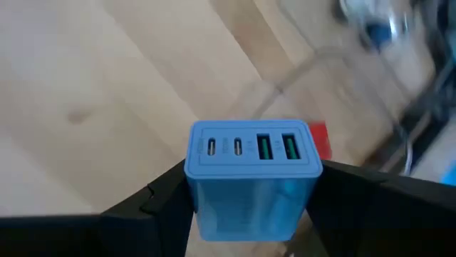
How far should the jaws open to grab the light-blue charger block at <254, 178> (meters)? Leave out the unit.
0.042
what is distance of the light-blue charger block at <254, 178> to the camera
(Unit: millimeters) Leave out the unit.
74
